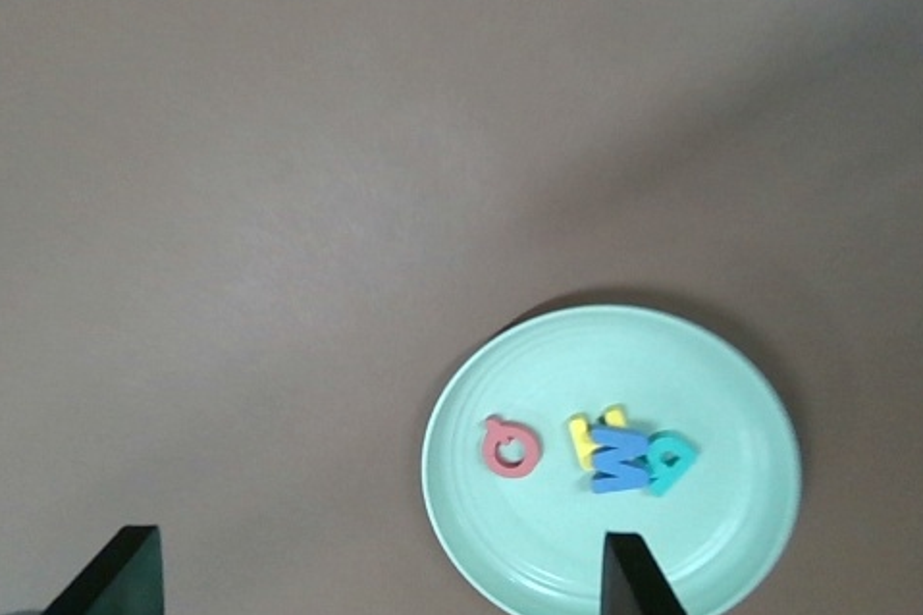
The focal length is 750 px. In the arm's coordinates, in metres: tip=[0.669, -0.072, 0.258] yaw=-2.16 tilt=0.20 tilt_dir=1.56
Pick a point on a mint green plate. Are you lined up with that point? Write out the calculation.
Mint green plate: pixel (523, 538)
Where the gripper would land: (492, 307)
Gap right in the picture: about 0.018 m
Gap up in the picture: about -0.139 m
Picture right, in the arm's axes = (cos(yaw), sin(yaw)) = (cos(-2.16), sin(-2.16)) = (-0.556, -0.831)
Picture up, in the arm's axes = (-sin(yaw), cos(yaw)) = (0.831, -0.556)
Move = gap right * picture right + gap up * picture up = 0.018 * (-0.556, -0.831) + (-0.139) * (0.831, -0.556) = (-0.126, 0.062) m
Goal = tip + move = (0.669, -0.072) + (-0.126, 0.062) = (0.543, -0.010) m
Distance to move = sqrt((-0.126)^2 + 0.062^2) = 0.140 m
Lined up (within 0.02 m)? 0.140 >= 0.02, so no
